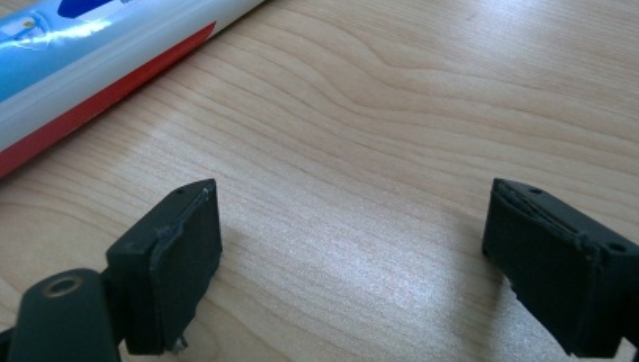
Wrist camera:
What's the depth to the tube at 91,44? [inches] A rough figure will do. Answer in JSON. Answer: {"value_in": 4}
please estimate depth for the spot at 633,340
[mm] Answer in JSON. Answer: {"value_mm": 55}
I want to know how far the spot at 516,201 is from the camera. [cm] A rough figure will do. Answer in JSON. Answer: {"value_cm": 7}
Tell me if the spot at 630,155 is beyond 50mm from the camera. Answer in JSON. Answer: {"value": true}
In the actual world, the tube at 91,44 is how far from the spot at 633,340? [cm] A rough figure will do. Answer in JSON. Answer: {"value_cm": 16}
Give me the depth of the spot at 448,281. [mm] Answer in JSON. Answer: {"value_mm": 99}
